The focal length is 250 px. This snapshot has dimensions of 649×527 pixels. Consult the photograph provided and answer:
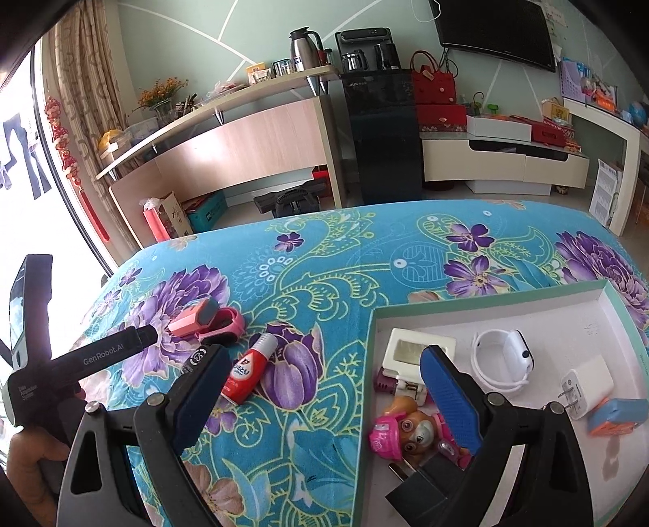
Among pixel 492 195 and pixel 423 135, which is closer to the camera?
pixel 423 135

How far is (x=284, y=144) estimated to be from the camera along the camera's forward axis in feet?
4.014

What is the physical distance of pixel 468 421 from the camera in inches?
2.42

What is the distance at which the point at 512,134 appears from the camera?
0.889 meters

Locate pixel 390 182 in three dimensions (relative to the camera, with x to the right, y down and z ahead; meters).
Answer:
(0.332, -0.483, 1.145)

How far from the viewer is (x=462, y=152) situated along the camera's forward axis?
989 millimetres

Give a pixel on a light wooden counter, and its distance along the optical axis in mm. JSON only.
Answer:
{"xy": [243, 149], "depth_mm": 1250}

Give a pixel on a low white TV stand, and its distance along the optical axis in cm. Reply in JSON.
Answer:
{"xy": [503, 161], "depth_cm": 96.4}

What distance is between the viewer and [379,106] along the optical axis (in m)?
0.895

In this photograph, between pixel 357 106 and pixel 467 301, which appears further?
pixel 357 106

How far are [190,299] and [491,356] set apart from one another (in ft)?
1.171

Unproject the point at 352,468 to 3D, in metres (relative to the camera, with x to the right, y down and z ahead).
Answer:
(0.020, 0.132, 0.135)

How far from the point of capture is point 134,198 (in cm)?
112.5

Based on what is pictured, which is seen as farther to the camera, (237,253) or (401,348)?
(237,253)

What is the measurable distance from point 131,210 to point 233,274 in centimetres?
134.5

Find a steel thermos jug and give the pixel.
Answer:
(306, 42)

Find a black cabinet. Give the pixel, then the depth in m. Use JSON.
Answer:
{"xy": [383, 134], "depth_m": 0.988}

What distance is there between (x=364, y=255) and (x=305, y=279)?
7.7cm

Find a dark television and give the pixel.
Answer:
(494,28)

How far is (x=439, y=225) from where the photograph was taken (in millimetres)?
303

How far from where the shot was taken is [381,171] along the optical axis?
1116 millimetres

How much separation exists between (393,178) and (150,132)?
153.5cm
